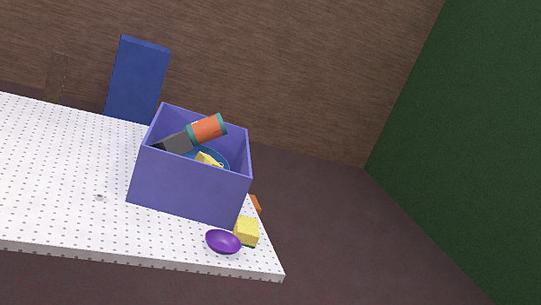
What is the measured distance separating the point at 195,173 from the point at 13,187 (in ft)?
1.427

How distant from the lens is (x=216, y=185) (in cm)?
118.7

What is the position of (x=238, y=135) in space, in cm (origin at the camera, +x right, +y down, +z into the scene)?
(-11.0, -5.7, 155.5)

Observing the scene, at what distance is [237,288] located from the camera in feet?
8.256

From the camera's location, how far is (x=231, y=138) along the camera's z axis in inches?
61.29

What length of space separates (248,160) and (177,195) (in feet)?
0.762

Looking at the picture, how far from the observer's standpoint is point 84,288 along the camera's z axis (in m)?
2.088

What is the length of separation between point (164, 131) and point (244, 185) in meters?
0.470

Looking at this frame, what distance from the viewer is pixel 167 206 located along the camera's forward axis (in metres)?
1.198

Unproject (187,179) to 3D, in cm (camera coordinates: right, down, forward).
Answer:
(-21.8, 7.0, 117.3)

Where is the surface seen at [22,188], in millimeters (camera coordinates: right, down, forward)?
(-598, 87, 1069)

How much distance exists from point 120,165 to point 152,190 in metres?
0.237

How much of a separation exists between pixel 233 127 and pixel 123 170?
0.401 meters

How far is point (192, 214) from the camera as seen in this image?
1213 millimetres

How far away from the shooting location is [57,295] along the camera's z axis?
199.5 centimetres

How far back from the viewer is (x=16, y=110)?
1.433m

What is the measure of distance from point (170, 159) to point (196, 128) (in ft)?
0.644

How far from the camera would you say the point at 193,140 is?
1320 mm
